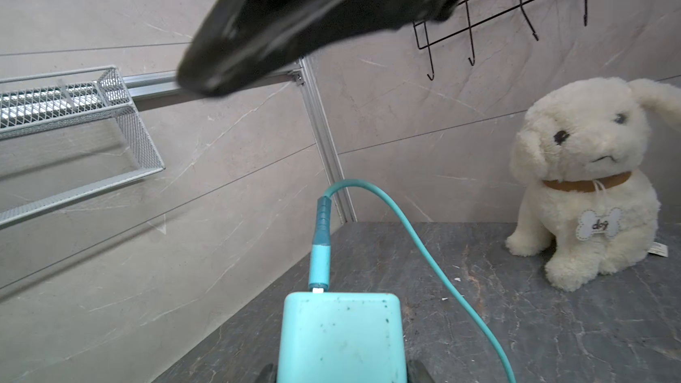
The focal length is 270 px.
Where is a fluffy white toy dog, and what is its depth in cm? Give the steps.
Location: (592, 204)
Edge pixels: (515, 143), (659, 205)
Size in pixels = sqrt((659 - 515)^2 + (205 - 143)^2) = 157 px
Physical size: about 18.0 cm
Depth = focal length * physical size / size in pixels = 270 * 18.0 / 157 = 31.0 cm
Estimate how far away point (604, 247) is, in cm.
33.2
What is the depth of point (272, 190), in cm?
66.4
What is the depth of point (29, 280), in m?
0.379
